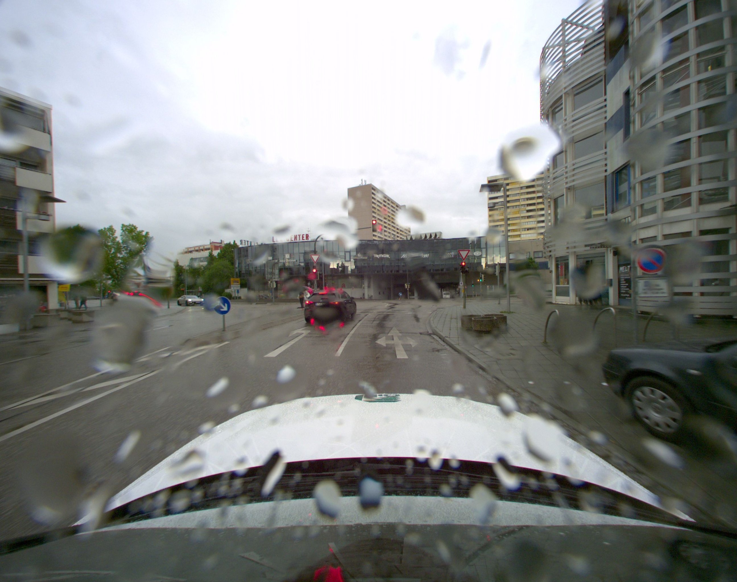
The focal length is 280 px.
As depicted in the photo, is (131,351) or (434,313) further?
(434,313)

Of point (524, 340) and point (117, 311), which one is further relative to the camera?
point (117, 311)

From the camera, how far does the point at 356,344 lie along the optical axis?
295 inches

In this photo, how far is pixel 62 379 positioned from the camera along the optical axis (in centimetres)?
478

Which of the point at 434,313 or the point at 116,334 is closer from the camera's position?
the point at 116,334

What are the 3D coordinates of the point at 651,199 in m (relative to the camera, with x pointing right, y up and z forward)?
(8.92, 2.84, 8.84)

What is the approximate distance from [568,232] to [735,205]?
989 cm

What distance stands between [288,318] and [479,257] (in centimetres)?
5233

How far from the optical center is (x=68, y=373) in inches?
202

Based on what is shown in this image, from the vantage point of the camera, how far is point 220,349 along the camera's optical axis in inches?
268

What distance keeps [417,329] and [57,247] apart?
25.9 m

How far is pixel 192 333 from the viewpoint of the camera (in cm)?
864

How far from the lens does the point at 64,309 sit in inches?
750

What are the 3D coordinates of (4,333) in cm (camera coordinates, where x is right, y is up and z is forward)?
(-1531, -179, 1143)

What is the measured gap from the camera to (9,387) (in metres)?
4.50

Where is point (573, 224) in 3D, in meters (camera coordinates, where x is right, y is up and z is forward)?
(12.49, 4.01, 17.22)

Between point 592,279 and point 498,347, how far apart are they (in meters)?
2.40

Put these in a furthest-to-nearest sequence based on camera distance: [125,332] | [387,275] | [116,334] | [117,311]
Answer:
[387,275]
[117,311]
[125,332]
[116,334]

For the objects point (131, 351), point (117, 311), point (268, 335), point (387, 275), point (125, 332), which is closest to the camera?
point (131, 351)

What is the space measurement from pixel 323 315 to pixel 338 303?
813 mm

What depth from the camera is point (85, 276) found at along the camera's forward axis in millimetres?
38061

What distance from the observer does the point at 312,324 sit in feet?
38.4

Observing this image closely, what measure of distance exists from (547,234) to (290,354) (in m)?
19.7
